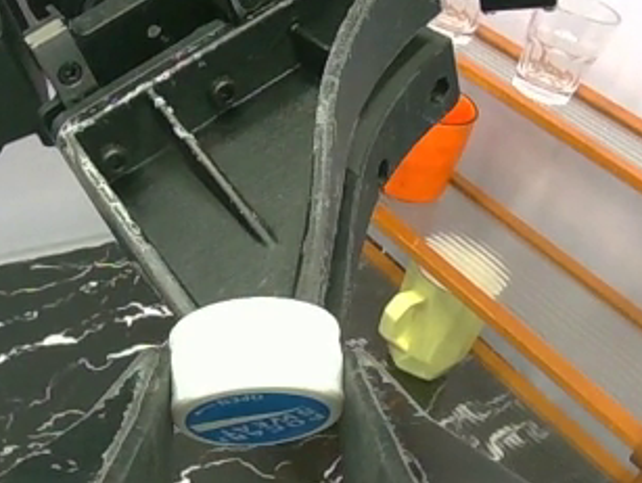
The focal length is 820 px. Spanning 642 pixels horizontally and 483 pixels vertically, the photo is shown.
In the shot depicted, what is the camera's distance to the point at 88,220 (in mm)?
844

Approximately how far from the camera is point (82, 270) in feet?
2.55

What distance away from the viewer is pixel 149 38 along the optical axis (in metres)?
0.19

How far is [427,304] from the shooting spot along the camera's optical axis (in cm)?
69.8

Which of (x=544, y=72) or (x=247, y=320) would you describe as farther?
(x=544, y=72)

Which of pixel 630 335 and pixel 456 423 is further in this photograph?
pixel 456 423

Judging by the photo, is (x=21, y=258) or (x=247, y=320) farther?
(x=21, y=258)

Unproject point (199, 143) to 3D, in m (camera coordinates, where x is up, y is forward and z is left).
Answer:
(0.023, 0.189, 0.028)

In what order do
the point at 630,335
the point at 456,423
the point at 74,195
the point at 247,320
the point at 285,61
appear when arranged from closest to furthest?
the point at 247,320, the point at 285,61, the point at 630,335, the point at 456,423, the point at 74,195

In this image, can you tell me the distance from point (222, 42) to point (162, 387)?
0.09 metres

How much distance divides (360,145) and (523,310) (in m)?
0.51

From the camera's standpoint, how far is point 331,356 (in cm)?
13.3

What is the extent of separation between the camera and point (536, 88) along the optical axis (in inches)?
25.39

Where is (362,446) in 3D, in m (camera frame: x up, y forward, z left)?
(-0.024, 0.097, -0.005)

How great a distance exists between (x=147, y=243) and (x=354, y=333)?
25.37 inches

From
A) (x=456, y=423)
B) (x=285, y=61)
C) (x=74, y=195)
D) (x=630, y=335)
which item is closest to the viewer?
(x=285, y=61)

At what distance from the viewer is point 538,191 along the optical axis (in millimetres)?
776

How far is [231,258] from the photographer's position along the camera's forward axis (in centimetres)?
16.4

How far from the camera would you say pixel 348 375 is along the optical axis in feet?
0.42

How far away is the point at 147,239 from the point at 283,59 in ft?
0.19

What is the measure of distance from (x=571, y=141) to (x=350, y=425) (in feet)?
1.74

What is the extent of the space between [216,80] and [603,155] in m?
0.45

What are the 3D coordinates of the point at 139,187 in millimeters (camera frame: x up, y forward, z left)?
(12, 183, 41)
